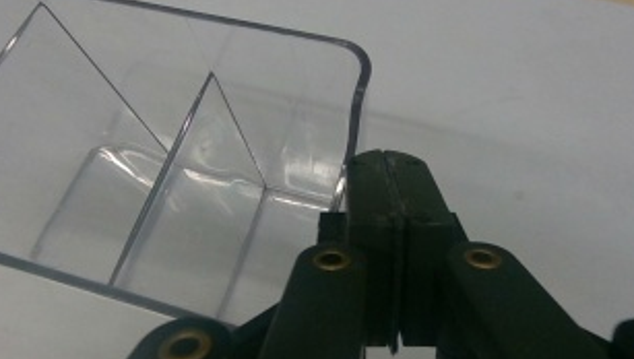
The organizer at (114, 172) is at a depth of 20 cm.
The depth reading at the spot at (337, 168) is 20 cm.
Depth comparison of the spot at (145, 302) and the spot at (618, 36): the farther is the spot at (618, 36).
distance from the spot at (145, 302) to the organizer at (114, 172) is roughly 6 cm
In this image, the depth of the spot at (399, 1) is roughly 23 cm.
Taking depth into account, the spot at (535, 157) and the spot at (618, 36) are 9 cm apart.
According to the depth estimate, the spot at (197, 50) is 23 cm from the camera.
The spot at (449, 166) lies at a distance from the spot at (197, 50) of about 14 cm.
